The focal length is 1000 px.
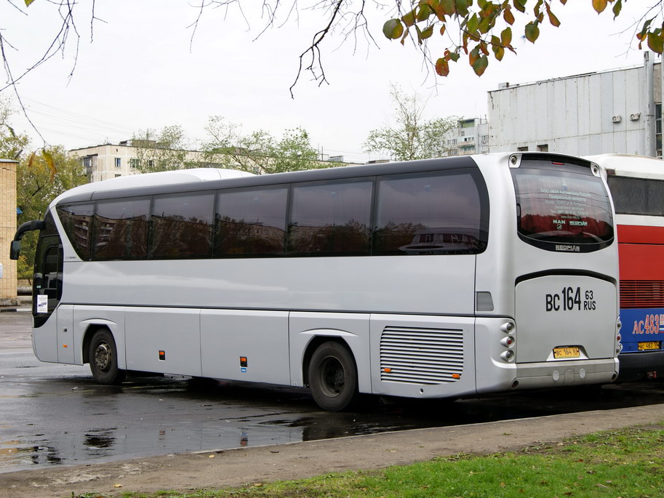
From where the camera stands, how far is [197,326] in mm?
15821

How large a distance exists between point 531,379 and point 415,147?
154ft

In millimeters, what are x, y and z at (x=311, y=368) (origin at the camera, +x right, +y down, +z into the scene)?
(-283, 1668, 13953)

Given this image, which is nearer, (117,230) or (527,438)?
(527,438)

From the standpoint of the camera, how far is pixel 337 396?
538 inches

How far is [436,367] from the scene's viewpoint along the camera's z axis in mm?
12218

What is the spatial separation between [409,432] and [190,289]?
614cm

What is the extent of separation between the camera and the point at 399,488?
7547mm

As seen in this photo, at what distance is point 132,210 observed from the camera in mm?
17376

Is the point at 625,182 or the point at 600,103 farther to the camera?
the point at 600,103

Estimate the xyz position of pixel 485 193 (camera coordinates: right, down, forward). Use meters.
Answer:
(1.83, -0.67, 11.98)

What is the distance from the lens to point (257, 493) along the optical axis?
24.4 feet

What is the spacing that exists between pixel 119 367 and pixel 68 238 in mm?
2879

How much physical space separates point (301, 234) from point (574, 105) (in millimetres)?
39284

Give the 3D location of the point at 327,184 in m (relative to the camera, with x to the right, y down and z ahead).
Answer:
(-0.06, -0.90, 13.96)

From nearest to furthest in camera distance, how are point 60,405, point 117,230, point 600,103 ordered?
point 60,405 → point 117,230 → point 600,103

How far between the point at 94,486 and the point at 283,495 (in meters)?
1.61

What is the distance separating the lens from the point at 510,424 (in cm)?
1142

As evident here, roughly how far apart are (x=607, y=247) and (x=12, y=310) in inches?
1784

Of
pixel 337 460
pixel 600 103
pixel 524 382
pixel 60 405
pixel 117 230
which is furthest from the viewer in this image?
pixel 600 103

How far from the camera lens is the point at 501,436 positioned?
10.3 meters

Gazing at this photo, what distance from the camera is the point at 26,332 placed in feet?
115

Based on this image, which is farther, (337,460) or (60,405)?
(60,405)
